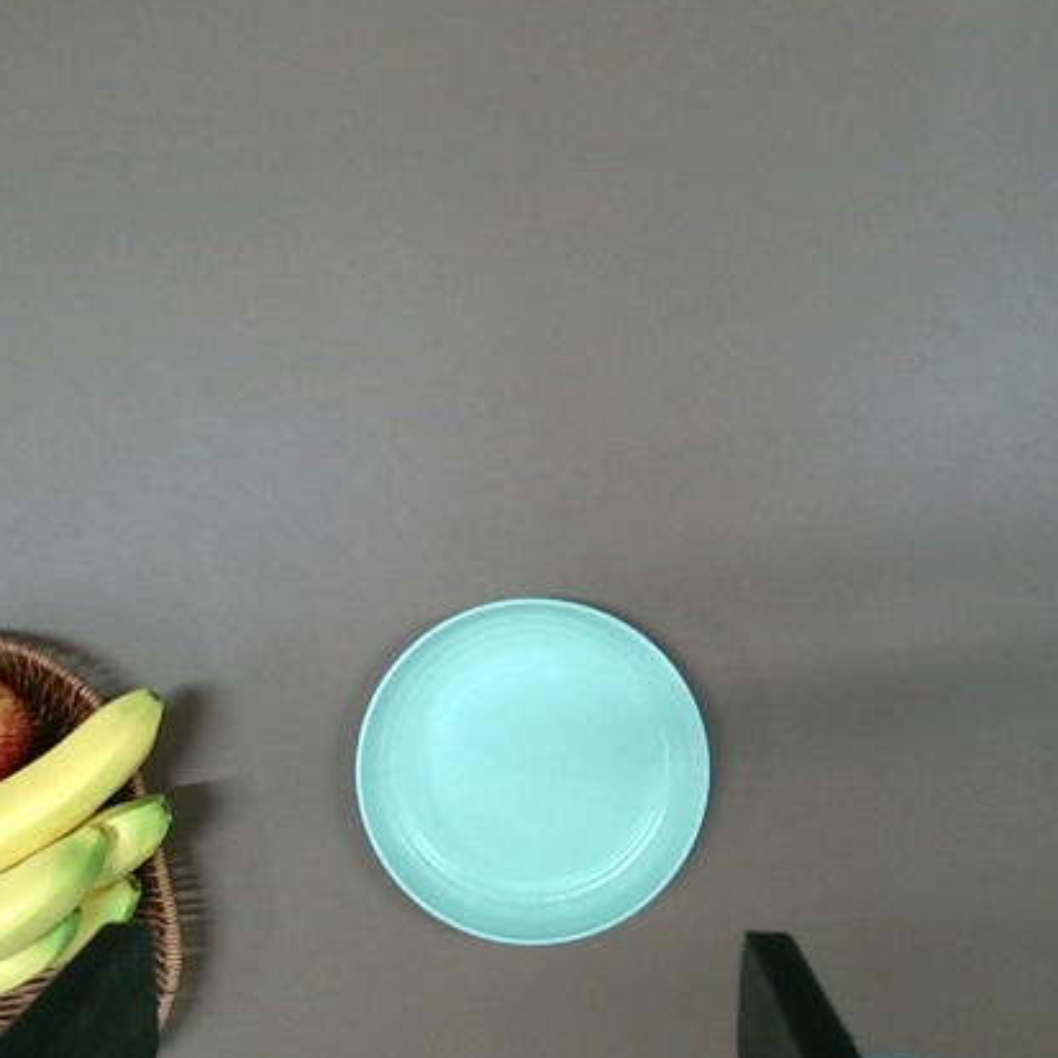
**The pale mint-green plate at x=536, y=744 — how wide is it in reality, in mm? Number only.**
201

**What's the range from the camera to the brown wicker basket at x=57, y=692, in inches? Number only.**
21.8

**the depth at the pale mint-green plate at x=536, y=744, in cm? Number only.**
57.8

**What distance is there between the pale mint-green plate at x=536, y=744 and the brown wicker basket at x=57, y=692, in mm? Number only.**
271

